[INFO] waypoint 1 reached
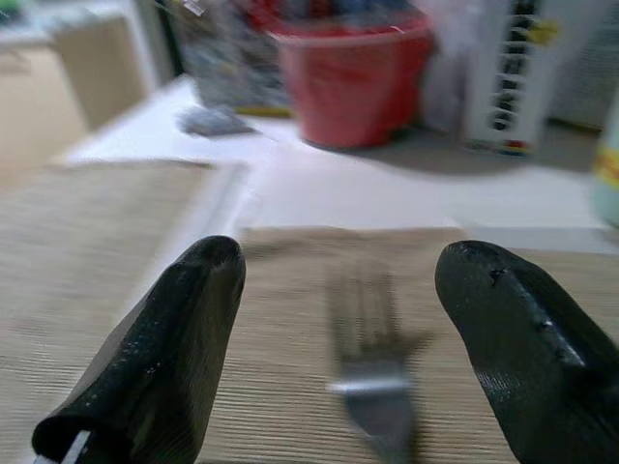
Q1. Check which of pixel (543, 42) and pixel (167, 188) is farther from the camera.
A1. pixel (167, 188)

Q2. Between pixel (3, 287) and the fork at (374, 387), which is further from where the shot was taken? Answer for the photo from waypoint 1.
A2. pixel (3, 287)

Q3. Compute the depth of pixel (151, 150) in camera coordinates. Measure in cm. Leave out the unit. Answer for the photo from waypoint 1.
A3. 35.8

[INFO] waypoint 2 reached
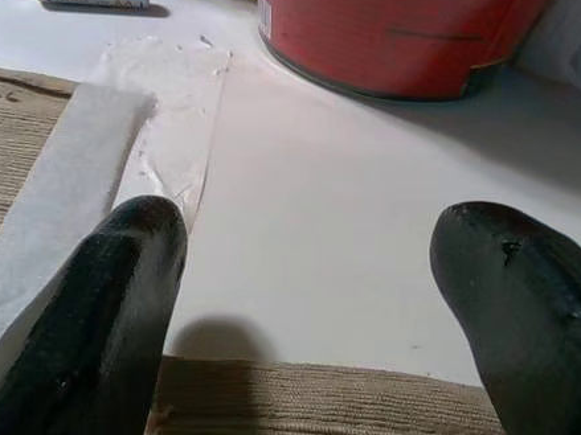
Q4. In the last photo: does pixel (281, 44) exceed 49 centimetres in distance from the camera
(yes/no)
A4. No.

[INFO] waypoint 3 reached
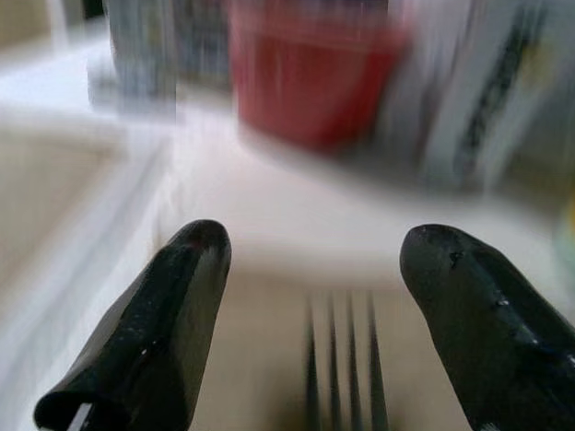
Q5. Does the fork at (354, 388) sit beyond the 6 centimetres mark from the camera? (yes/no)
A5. Yes.

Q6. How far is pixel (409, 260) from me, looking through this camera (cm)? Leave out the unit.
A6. 9.9

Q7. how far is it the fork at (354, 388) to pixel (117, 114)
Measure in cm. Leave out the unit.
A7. 24.8

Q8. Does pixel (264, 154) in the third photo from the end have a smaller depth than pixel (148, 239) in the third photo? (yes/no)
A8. No.

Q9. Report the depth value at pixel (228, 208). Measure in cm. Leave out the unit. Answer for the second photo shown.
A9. 14.4

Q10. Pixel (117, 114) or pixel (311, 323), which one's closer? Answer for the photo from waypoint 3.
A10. pixel (311, 323)

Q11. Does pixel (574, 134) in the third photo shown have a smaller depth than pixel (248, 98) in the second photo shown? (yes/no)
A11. No.

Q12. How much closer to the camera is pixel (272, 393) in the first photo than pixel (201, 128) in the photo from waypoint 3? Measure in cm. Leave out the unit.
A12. 13.4

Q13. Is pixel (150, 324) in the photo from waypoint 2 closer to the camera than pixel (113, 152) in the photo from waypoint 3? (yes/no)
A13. Yes.

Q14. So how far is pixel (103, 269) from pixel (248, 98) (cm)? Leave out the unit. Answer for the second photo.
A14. 12.6

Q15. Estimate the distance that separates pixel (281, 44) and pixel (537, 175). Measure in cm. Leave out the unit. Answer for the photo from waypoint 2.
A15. 10.4

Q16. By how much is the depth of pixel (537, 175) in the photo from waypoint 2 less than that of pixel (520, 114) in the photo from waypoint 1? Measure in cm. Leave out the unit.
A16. 8.2

